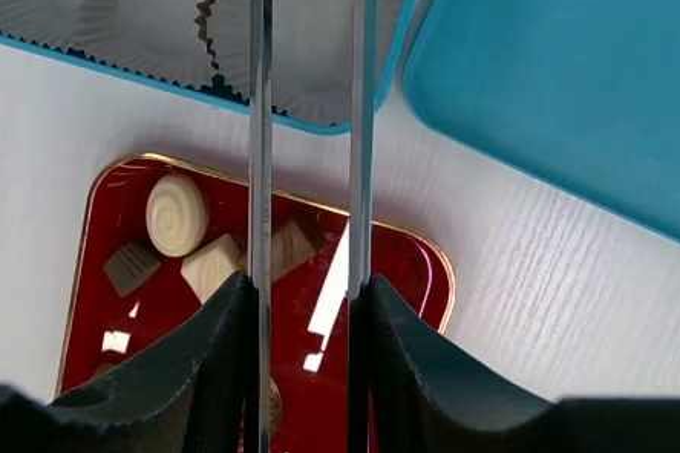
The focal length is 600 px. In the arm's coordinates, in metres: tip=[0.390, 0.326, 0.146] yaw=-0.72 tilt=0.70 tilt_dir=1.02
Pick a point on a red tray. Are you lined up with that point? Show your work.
Red tray: at (308, 450)
Where the gripper would land, going straight down: (350, 207)
Gap right in the image ≈ -0.020 m
Gap up in the image ≈ -0.128 m
Image right, in the arm's axes = (cos(yaw), sin(yaw)) = (cos(-0.72), sin(-0.72)) = (0.752, -0.659)
Image up, in the arm's axes = (-sin(yaw), cos(yaw)) = (0.659, 0.752)
Move = gap right * image right + gap up * image up = -0.020 * (0.752, -0.659) + (-0.128) * (0.659, 0.752) = (-0.099, -0.083) m
Target = tip + move = (0.390, 0.326) + (-0.099, -0.083) = (0.291, 0.243) m
Distance to move = sqrt((-0.099)^2 + (-0.083)^2) = 0.129 m
Lined up (within 0.02 m)? 0.129 >= 0.02, so no
